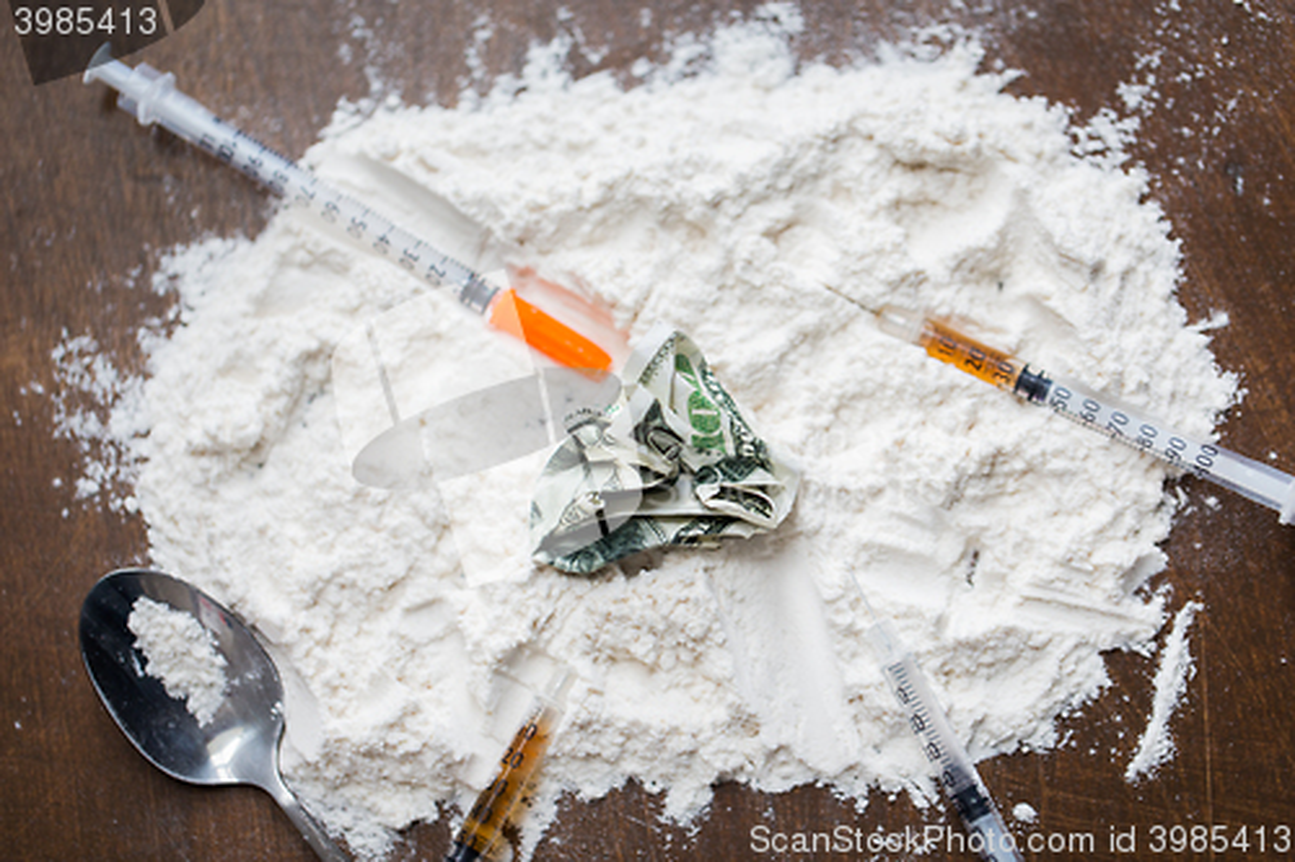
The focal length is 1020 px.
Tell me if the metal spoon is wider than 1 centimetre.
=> Yes
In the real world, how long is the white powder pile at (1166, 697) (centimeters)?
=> 3.5 centimetres
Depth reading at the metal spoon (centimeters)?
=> 20.3 centimetres
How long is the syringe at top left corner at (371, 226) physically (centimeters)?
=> 12.2 centimetres
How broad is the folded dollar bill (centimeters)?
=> 4.3 centimetres
